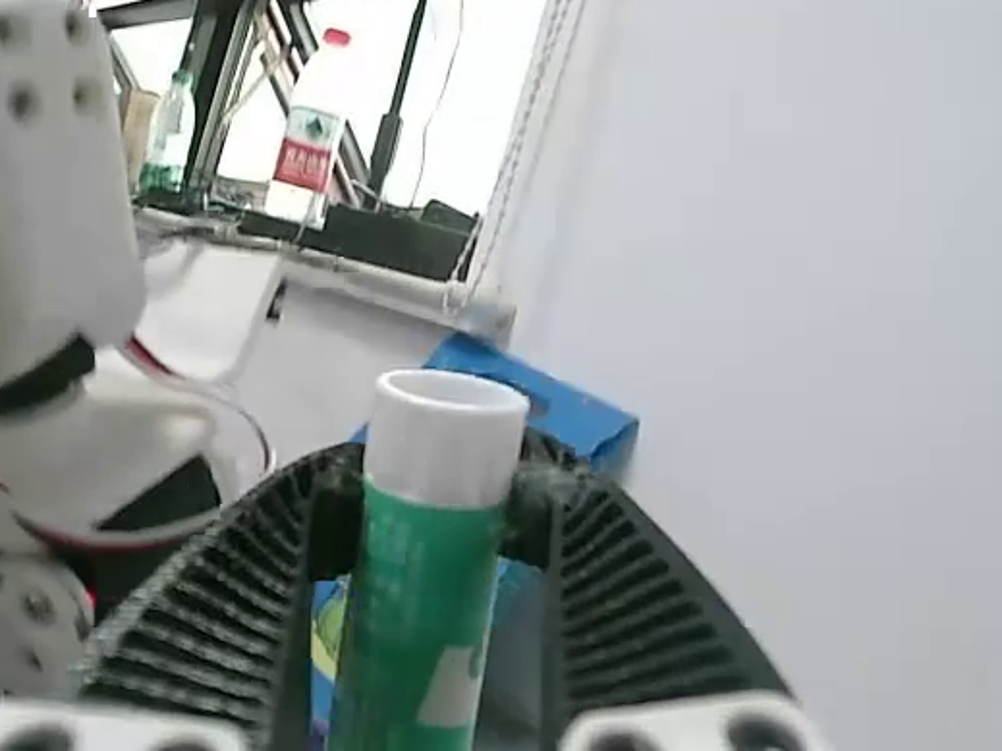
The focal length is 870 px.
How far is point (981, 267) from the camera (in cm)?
45.0
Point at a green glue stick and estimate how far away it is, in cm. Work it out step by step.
Pixel: (443, 427)
Edges: (360, 556), (495, 579)
Apparent size = sqrt((495 - 360)**2 + (579 - 556)**2) = 137 px
True size ~ 1.8 cm
Distance from the camera = focal length * true size / apparent size = 870 * 1.8 / 137 = 11.4 cm
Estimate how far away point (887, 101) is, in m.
0.504
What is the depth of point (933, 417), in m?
0.449
